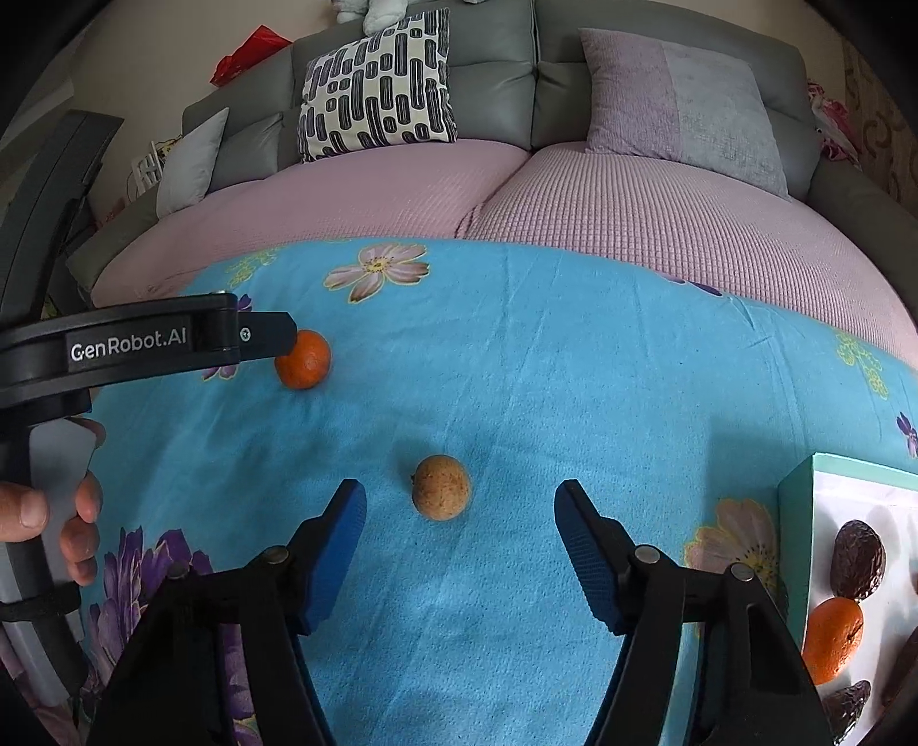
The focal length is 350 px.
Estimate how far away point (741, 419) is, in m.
0.143
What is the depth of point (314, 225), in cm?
38.3
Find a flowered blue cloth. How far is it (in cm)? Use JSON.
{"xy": [537, 366], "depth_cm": 18.1}
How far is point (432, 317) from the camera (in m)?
0.215
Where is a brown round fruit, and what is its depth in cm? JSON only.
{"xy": [441, 490], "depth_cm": 13.0}
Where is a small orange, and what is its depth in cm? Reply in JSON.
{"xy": [301, 369], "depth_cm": 18.5}
